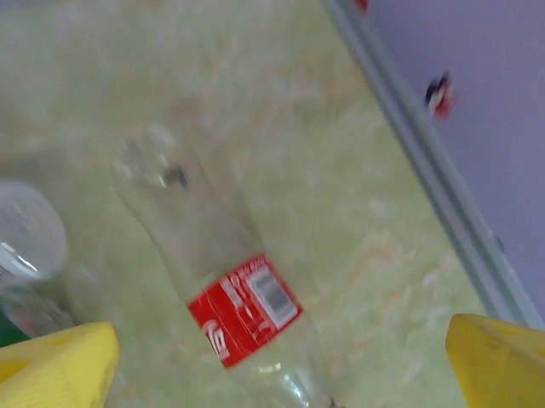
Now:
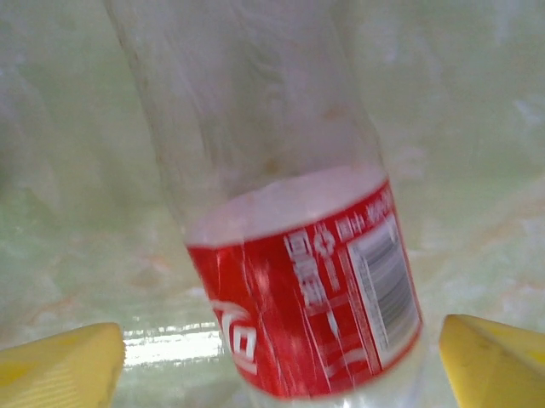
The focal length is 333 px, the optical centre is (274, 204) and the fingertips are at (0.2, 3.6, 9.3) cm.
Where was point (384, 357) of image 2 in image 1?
[278, 324]
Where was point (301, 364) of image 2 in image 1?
[242, 336]
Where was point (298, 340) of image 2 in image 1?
[237, 324]
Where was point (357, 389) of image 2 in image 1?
[270, 342]
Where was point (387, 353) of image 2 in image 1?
[278, 322]
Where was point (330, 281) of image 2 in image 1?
[242, 295]
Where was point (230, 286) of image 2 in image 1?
[206, 312]
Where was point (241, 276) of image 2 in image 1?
[209, 305]
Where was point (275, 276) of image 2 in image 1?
[220, 299]
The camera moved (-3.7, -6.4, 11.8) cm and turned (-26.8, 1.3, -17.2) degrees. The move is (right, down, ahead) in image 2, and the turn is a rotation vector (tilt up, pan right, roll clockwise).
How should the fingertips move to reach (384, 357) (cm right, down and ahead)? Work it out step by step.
In image 1: (278, 324)
Lens distortion: small
Without the rotation = (278, 324) rotated by (26.8, -1.3, 17.2) degrees = (259, 160)
Parallax in y = 160 - 357 = -197 px
Pixels from centre = 160 - 204 = -44 px
Depth = (focal length * move down - pixels from centre * move ahead) / parallax = (333 * (-6.4) - (-44) * 11.8) / (-197) = (-2131.2 - (-519.2)) / (-197) = -1612 / (-197) = 8.2 cm
Right of the camera = (x - centre x) * depth / focal length = (384 - 274) * 8.2 / 333 = 2.7 cm
Down from the camera = (y - centre y) * depth / focal length = (357 - 204) * 8.2 / 333 = 3.8 cm
From the fingertips = (right, down, depth) - fingertips = (2.7, 3.8, 8.2) - (0.2, 3.6, 9.3) = (2.5, 0.2, -1.1) cm
Between the fingers? maybe
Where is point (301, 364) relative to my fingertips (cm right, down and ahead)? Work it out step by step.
In image 1: (242, 336)
Lens distortion: small
Without the rotation = (242, 336) rotated by (26.8, -1.3, 17.2) degrees = (224, 161)
Parallax in y = 161 - 364 = -203 px
Pixels from centre = 161 - 204 = -43 px
Depth = (focal length * move down - pixels from centre * move ahead) / parallax = (333 * (-6.4) - (-43) * 11.8) / (-203) = (-2131.2 - (-507.4)) / (-203) = -1623.8 / (-203) = 8.0 cm
Right of the camera = (x - centre x) * depth / focal length = (301 - 274) * 8.0 / 333 = 0.6 cm
Down from the camera = (y - centre y) * depth / focal length = (364 - 204) * 8.0 / 333 = 3.8 cm
From the fingertips = (right, down, depth) - fingertips = (0.6, 3.8, 8.0) - (0.2, 3.6, 9.3) = (0.4, 0.2, -1.3) cm
Between the fingers? yes
